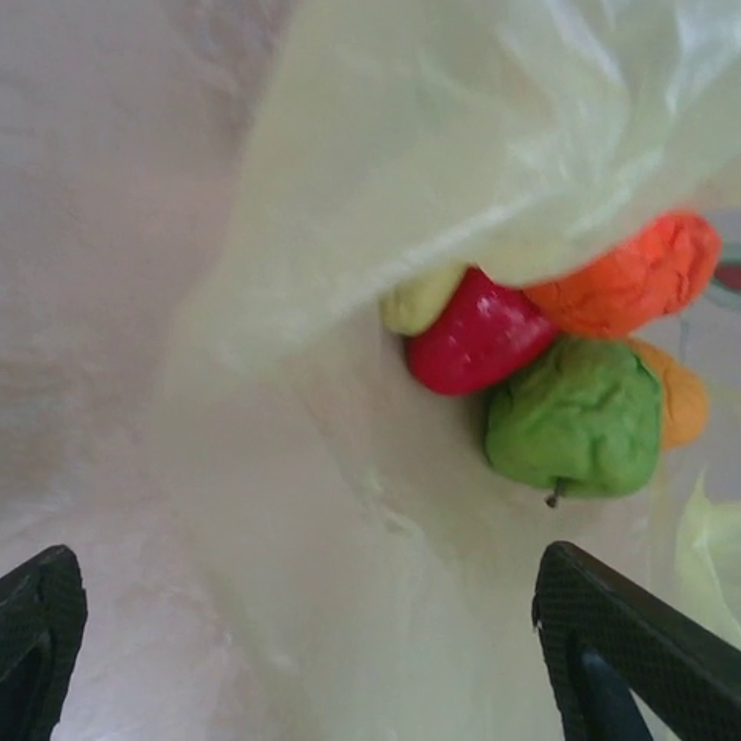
[request] How wide must the gripper open to fit around the red strawberry? Use cm. Answer in JSON.
[reply] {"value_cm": 5.3}
[request] What distance separates the red strawberry from the camera? Use cm. Answer in JSON.
[reply] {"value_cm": 24.0}
